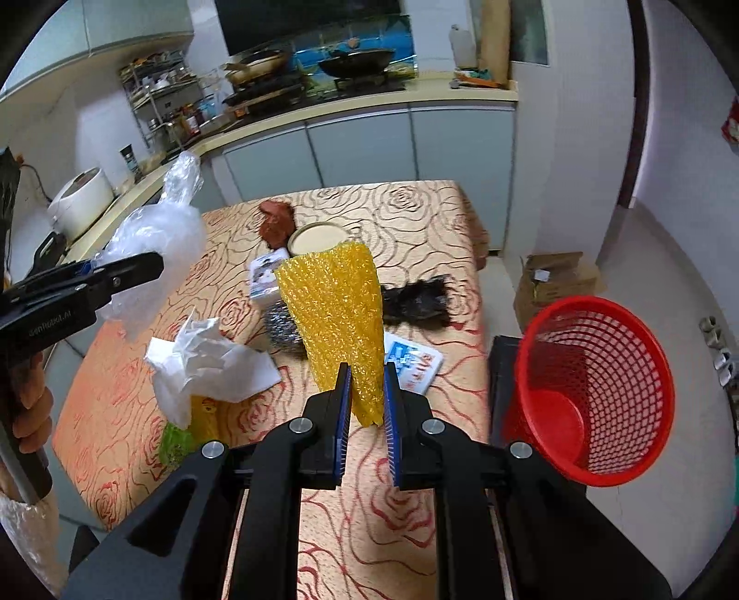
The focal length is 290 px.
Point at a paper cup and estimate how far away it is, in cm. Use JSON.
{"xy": [317, 236], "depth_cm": 25.5}
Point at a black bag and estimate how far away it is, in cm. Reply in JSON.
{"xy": [418, 300], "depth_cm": 24.1}
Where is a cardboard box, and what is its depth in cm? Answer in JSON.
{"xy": [554, 277], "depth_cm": 86.4}
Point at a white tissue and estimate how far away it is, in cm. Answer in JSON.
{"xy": [208, 359], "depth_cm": 21.0}
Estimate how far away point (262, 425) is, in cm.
22.5
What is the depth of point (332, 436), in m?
0.073
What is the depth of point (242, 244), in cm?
43.1
